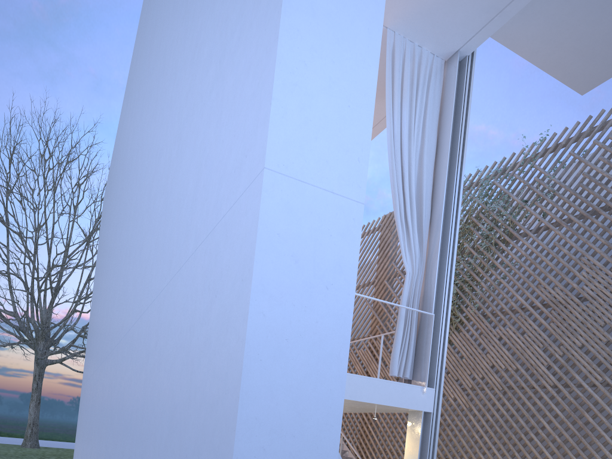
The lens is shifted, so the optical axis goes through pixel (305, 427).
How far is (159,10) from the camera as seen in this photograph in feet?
8.65

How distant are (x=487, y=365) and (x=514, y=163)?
214 cm

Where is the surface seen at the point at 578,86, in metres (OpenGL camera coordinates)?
(2.15, 2.69, -3.88)

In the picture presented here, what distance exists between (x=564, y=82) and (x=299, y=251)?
4.39 m

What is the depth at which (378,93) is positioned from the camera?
153 inches

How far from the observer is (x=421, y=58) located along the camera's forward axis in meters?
3.39

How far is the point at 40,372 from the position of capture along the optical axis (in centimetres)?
1259

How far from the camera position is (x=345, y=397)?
3054 millimetres

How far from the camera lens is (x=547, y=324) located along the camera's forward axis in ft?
15.0

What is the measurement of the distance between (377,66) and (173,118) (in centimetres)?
116

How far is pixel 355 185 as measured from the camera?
861mm

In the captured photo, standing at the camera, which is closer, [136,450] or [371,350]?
[136,450]

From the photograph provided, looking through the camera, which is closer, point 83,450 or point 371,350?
point 83,450

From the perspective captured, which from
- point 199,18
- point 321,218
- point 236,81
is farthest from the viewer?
point 199,18

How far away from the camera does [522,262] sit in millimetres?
4852

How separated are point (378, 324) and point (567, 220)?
8.71ft

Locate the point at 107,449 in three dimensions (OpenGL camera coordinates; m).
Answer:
(-1.09, -0.12, -2.69)

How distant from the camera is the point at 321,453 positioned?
0.84 meters

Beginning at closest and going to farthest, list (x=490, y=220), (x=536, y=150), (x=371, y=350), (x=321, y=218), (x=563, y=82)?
(x=321, y=218) → (x=563, y=82) → (x=536, y=150) → (x=490, y=220) → (x=371, y=350)

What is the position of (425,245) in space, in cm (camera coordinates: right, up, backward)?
(84, 127, -345)

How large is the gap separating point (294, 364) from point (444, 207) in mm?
3172

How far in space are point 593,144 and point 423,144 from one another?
2.13m

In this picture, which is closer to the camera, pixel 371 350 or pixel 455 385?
pixel 455 385
